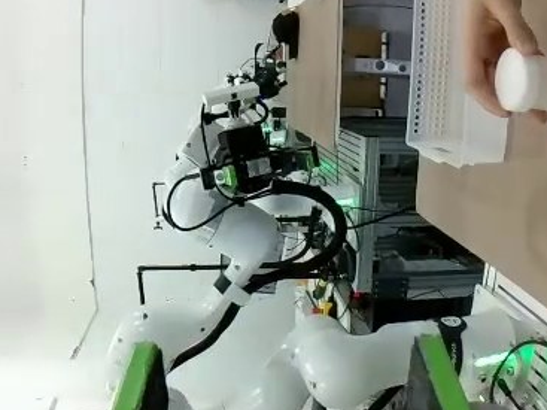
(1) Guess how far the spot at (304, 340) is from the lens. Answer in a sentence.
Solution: The spot at (304, 340) appears at a camera distance of 0.86 metres.
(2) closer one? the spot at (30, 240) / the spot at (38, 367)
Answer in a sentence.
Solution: Weighing the spot at (30, 240) against the spot at (38, 367) for camera distance, the nearer is the spot at (38, 367).
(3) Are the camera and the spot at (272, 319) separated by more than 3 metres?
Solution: yep
